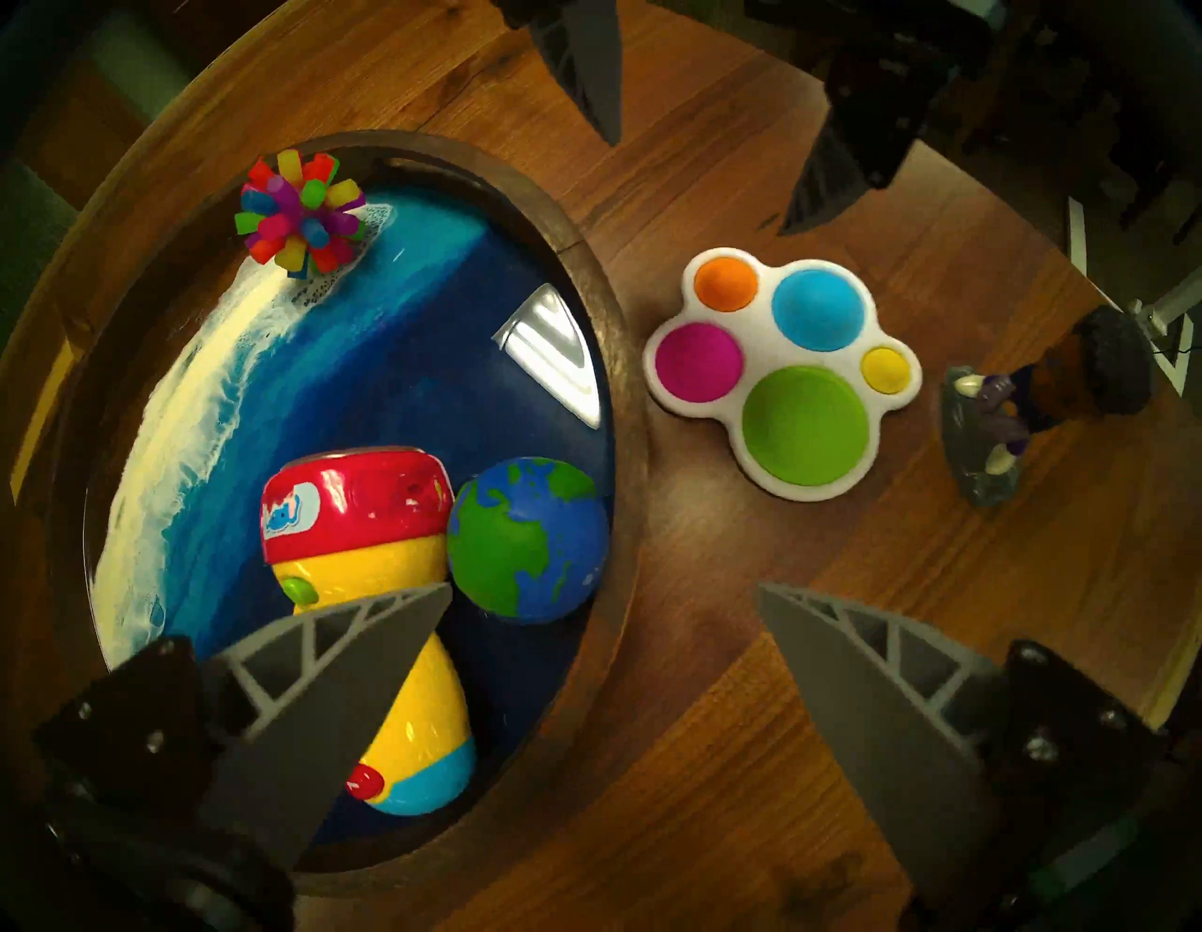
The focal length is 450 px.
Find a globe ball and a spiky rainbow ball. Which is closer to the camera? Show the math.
Globe ball: pixel (527, 547), depth ≈ 15.1 cm
Spiky rainbow ball: pixel (299, 211), depth ≈ 21.6 cm
Comparison: 15.1 < 21.6
Answer: globe ball
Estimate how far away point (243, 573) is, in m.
0.23
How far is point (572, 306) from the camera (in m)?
0.23
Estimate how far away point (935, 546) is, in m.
0.20
